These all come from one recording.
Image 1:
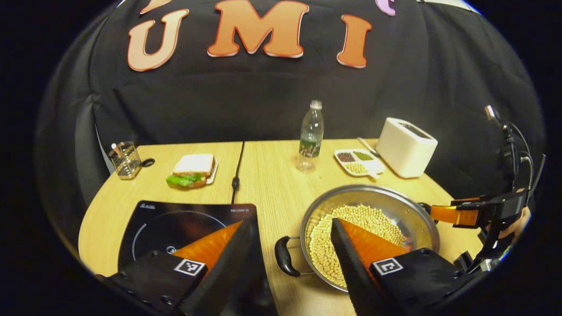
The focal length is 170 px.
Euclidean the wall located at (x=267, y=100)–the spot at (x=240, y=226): 0.519 metres
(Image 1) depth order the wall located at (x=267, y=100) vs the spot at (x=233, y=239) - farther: the wall located at (x=267, y=100)
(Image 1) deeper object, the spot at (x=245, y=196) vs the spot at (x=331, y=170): the spot at (x=331, y=170)
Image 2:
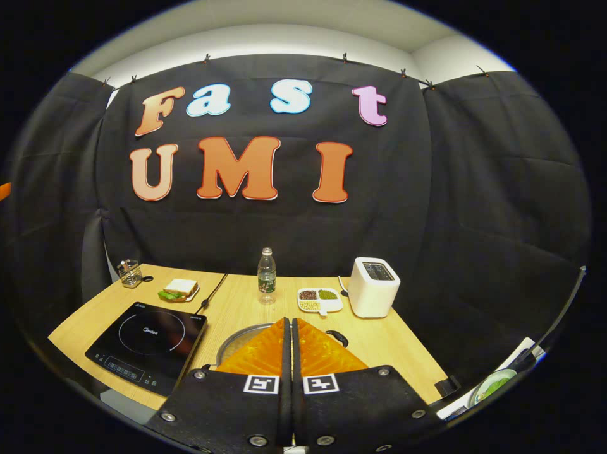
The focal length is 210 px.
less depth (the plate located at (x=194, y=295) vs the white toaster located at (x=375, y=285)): the white toaster
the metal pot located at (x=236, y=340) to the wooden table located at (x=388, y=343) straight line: 0.400 metres
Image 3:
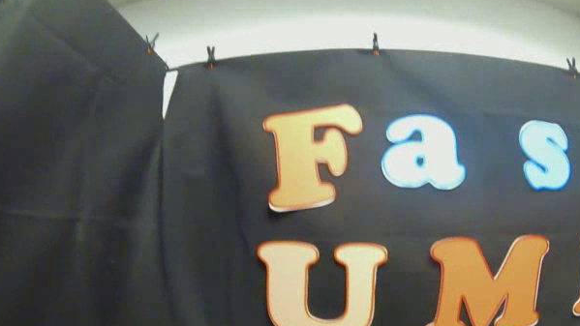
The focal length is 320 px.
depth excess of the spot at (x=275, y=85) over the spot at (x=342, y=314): 0.283 metres
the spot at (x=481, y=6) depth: 1.269 metres
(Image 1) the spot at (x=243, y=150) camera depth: 0.522 metres
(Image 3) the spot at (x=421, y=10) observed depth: 1.290 metres
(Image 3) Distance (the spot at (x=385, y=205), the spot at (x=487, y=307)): 0.403 metres
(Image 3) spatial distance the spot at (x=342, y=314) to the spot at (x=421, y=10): 1.553 metres
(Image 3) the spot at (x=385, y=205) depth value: 0.737 metres
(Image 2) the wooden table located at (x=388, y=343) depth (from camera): 0.433 metres
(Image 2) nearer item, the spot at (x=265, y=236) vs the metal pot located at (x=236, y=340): the metal pot located at (x=236, y=340)
